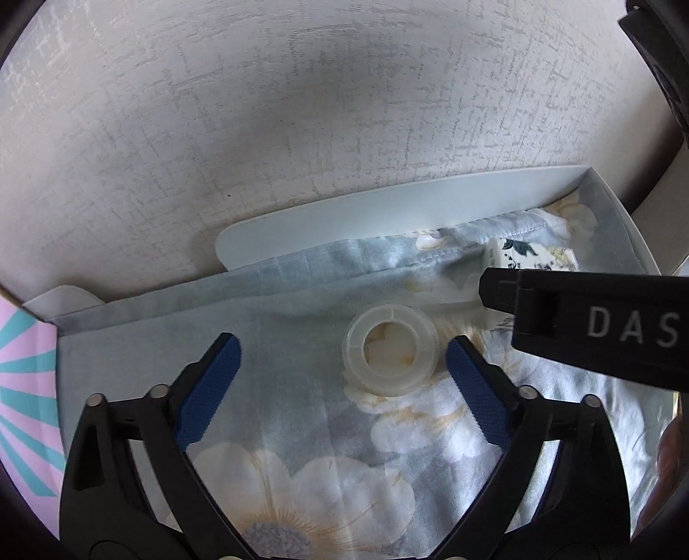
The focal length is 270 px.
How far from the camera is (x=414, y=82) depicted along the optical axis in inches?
3.85

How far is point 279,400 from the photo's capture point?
11.3 cm

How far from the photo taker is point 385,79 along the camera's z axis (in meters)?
0.096

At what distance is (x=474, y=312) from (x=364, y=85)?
0.125 meters

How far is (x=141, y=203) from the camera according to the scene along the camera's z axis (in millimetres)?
111

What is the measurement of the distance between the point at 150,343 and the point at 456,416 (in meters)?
0.174

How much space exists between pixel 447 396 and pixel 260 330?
0.100 m

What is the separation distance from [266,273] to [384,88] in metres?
0.116

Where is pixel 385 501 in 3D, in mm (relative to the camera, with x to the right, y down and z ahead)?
(19, 101, 86)

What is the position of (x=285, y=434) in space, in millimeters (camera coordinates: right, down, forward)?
(-26, 72, 105)

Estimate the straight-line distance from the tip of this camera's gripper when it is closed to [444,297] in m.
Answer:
0.060

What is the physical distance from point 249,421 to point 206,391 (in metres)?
0.040

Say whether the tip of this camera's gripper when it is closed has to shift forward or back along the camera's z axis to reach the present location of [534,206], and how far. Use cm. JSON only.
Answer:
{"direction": "forward", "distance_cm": 3.4}

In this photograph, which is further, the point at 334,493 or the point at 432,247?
the point at 432,247

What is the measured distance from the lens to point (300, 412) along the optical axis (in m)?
0.111

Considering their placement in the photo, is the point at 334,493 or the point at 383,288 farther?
the point at 383,288

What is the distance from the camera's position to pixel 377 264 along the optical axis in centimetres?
14.6

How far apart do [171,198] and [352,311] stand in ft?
0.381

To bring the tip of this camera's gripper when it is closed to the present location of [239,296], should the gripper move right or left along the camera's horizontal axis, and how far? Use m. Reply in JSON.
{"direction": "left", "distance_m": 0.058}

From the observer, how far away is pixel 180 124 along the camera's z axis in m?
0.087

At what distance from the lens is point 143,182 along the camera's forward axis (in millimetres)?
102

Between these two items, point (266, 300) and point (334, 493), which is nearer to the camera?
point (334, 493)

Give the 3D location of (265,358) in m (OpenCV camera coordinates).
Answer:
(-0.038, 0.040, 0.124)

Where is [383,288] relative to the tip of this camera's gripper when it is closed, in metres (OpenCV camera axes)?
(0.022, -0.029, 0.010)

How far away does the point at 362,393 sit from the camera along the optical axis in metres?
0.116
